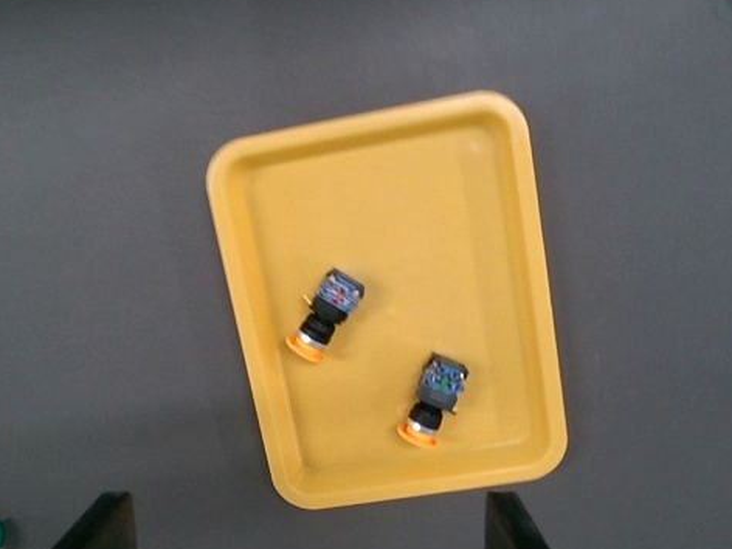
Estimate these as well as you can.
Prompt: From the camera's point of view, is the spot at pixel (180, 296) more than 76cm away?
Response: no

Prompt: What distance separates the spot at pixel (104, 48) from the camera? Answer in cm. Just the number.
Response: 51.2

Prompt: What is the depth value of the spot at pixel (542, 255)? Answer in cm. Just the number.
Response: 50.5

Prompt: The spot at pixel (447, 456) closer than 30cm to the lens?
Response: no

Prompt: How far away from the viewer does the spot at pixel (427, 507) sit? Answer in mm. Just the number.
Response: 565

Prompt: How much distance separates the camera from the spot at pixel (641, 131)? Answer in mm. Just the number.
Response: 509

